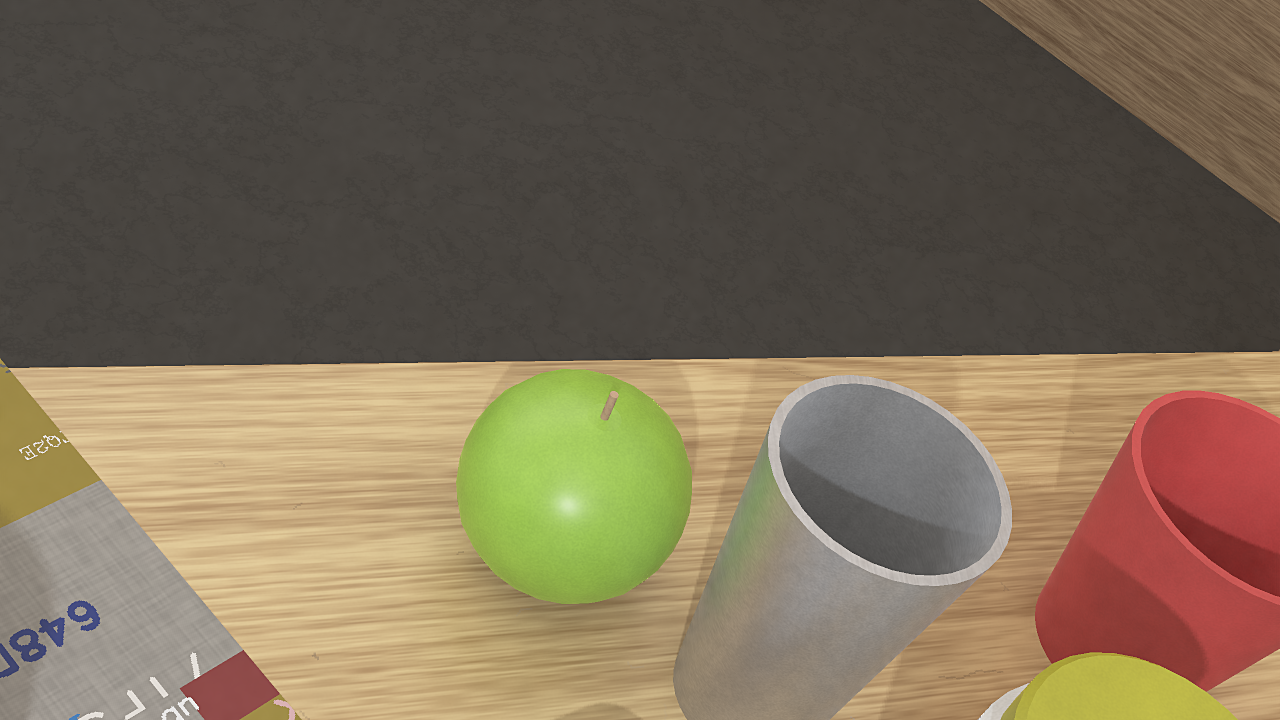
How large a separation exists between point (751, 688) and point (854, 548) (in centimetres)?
5.4

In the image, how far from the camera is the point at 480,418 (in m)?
0.444

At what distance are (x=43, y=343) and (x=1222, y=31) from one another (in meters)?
1.926

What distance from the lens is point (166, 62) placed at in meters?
2.006

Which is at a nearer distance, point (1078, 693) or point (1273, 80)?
point (1078, 693)

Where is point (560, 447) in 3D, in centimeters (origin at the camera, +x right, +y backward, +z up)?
(-2.2, -41.9, -2.4)

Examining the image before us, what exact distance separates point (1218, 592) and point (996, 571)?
0.329 ft

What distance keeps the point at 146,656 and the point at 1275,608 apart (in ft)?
1.042

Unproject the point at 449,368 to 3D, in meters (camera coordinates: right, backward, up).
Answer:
(-0.065, -0.511, -0.003)

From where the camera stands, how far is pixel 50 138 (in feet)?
6.065

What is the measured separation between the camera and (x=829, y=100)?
2.419 metres

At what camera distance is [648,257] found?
203.1 centimetres

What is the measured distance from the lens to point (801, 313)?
6.716 ft

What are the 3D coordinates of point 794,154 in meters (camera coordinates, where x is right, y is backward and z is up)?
(0.236, -2.291, 0.314)

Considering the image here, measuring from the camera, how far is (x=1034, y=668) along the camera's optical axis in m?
0.499

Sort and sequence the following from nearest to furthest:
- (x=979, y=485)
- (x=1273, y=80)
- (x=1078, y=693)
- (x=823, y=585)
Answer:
1. (x=1078, y=693)
2. (x=823, y=585)
3. (x=979, y=485)
4. (x=1273, y=80)

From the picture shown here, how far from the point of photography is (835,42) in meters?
2.544

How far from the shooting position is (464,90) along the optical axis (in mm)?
2156

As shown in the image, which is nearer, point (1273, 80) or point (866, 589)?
point (866, 589)

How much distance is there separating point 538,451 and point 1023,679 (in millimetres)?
190

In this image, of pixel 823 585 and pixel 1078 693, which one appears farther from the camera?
pixel 823 585

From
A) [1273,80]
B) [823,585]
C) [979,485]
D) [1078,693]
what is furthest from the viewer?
[1273,80]

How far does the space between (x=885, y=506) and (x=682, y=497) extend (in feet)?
0.192
